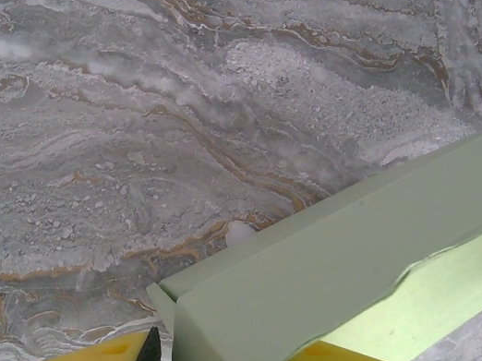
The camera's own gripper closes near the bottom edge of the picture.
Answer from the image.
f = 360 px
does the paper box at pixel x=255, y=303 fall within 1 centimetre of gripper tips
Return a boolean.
False

